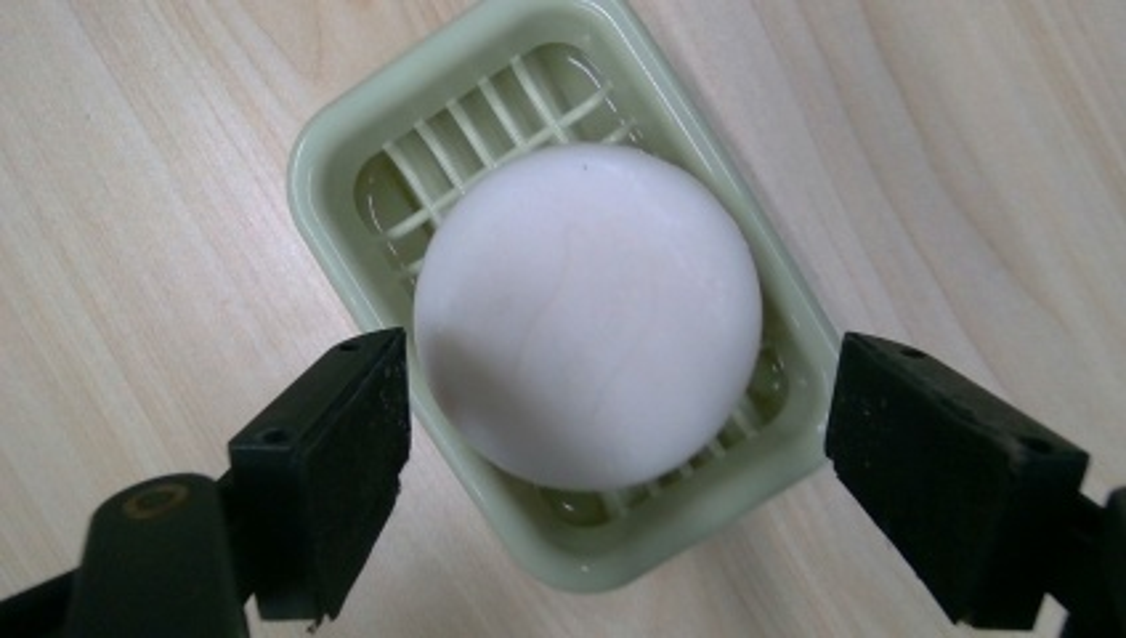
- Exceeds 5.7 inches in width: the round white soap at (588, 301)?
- No
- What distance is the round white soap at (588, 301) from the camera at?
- About 10.4 centimetres
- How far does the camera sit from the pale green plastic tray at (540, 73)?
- About 13.7 centimetres
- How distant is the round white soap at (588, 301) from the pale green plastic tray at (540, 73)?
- About 6.5 centimetres
